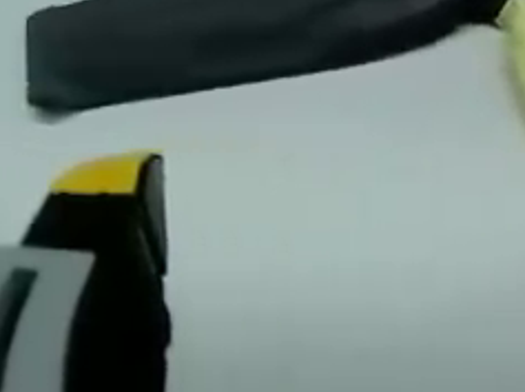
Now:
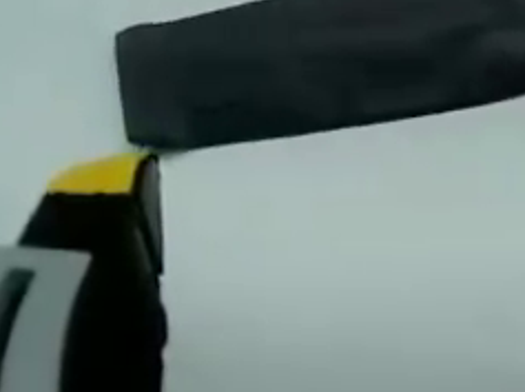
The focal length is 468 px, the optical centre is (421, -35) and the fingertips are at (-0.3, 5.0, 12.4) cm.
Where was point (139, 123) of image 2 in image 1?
[38, 88]
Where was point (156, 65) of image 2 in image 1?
[58, 41]
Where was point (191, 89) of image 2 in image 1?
[86, 60]
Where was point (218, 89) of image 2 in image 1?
[107, 58]
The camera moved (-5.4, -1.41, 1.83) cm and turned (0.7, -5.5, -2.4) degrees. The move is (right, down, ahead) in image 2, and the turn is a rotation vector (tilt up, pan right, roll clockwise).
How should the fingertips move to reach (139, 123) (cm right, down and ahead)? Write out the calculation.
Same point in image 1: (38, 88)
Lens distortion: too large to triangulate
Depth: about 18.5 cm
Right of the camera: about -13.5 cm
Down from the camera: about 7.6 cm
Offset = (right, down, depth) - fingertips = (-13.5, 7.6, 18.5) - (-0.3, 5.0, 12.4) = (-13.2, 2.6, 6.1) cm
Would closing now pinch that exact spot? no
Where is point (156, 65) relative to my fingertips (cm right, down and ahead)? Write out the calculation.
Same point in image 1: (58, 41)
Lens distortion: large, but it mostly cancels out here
With the camera's turn undone = (58, 41) rotated by (-0.7, 5.5, 2.4) degrees = (122, 28)
Disparity in y = 28 - 65 = -37 px
Pixels from centre = 28 - (-35) = 63 px
Depth = (focal length * move down - pixels from centre * move ahead) / disparity = (468 * (-1.41) - 63 * 1.83) / (-37) = (-659.88 - 115.29) / (-37) = -775.17 / (-37) = 21.0 cm
Right of the camera: about -13.7 cm
Down from the camera: about 5.1 cm
Offset = (right, down, depth) - fingertips = (-13.7, 5.1, 21.0) - (-0.3, 5.0, 12.4) = (-13.4, 0.1, 8.6) cm
Would closing now pinch that exact spot? no
